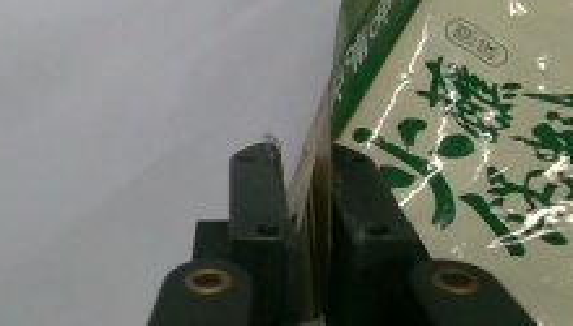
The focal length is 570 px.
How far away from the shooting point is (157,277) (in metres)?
0.120

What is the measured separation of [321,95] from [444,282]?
3.11 inches

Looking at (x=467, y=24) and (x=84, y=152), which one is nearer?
(x=84, y=152)

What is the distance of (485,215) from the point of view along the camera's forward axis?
0.130 m

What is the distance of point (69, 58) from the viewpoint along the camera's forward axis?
0.463 feet

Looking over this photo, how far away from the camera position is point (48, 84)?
0.451 ft

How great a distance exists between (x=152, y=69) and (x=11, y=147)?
3.9 cm

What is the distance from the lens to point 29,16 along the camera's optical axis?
14.6 cm

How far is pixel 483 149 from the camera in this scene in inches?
5.40

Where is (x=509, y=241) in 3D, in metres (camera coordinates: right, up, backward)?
(0.048, -0.017, -0.128)

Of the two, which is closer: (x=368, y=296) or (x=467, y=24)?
(x=368, y=296)

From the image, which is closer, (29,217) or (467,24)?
(29,217)

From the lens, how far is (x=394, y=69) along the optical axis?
0.145 meters

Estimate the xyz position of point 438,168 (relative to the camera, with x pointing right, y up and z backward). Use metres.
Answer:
(0.035, -0.001, -0.134)

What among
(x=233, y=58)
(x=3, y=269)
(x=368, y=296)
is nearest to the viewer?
(x=368, y=296)

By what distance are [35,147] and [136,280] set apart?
0.041m

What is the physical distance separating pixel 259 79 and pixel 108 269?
0.059 meters

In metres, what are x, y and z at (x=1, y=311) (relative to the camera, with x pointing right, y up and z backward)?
(-0.060, -0.031, -0.114)

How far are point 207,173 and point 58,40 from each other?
5.5cm

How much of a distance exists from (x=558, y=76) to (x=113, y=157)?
11.2 cm

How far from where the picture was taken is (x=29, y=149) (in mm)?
130

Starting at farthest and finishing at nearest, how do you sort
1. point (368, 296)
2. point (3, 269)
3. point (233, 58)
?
point (233, 58) > point (3, 269) > point (368, 296)

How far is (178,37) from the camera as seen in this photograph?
0.147m
